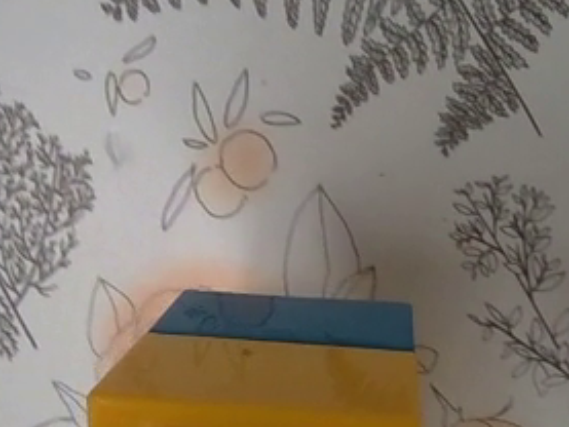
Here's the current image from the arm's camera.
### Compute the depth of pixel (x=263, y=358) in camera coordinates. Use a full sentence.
From the viewpoint of this photo, pixel (x=263, y=358) is 9 centimetres away.

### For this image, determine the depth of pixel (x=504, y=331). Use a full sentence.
From the viewpoint of this photo, pixel (x=504, y=331) is 15 centimetres away.

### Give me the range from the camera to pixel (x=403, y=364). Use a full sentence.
From where the picture was taken, pixel (x=403, y=364) is about 9 centimetres away.

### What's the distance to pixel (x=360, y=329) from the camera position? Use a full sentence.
The camera sees pixel (x=360, y=329) at a depth of 10 centimetres.

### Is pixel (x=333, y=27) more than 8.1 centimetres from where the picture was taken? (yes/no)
Yes.

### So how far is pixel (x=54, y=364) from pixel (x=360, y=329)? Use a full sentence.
Measured point to point, pixel (x=54, y=364) and pixel (x=360, y=329) are 8 centimetres apart.

